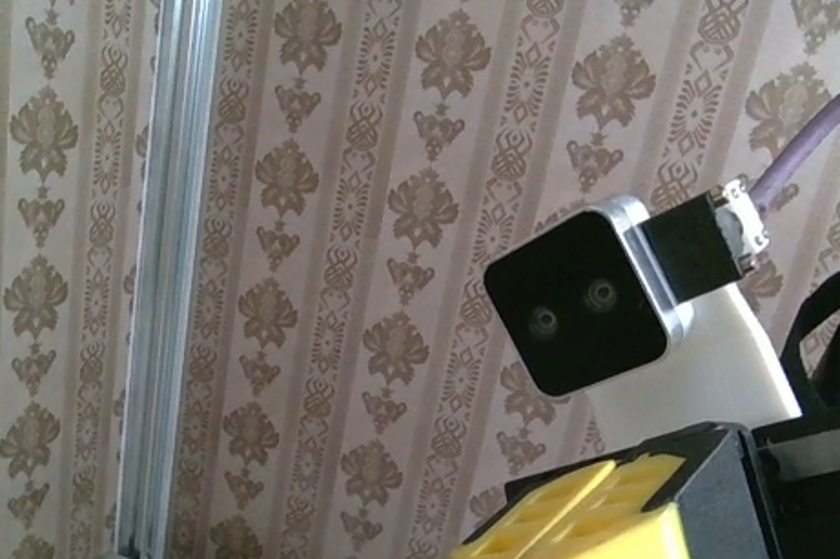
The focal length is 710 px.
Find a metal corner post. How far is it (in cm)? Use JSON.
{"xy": [184, 6], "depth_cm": 65.3}
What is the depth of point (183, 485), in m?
0.806
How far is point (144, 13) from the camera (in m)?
0.633
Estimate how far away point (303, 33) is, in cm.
65.3
